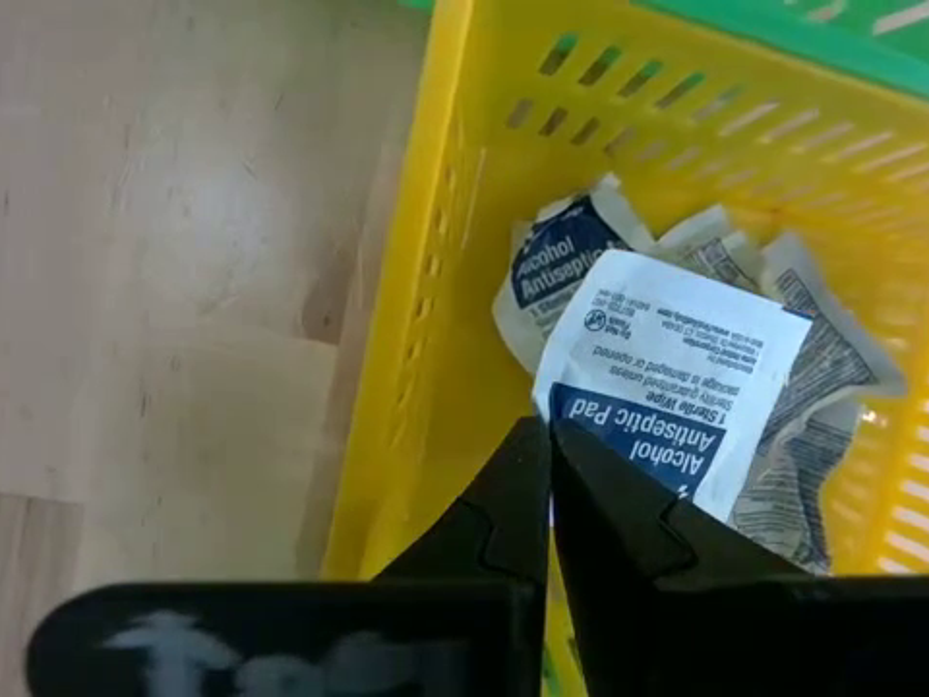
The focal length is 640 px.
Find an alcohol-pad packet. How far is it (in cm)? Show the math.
Location: (670, 351)
Opposite edges: (559, 322), (766, 419)
Apparent span = √((766 − 559)² + (419 − 322)²) = 229 px
Real span ≈ 4.9 cm
Distance = focal length × real span / apparent span = 640 × 4.9 / 229 = 13.7 cm
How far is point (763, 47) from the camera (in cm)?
8.8
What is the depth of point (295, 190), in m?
0.13
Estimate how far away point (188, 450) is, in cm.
13.7
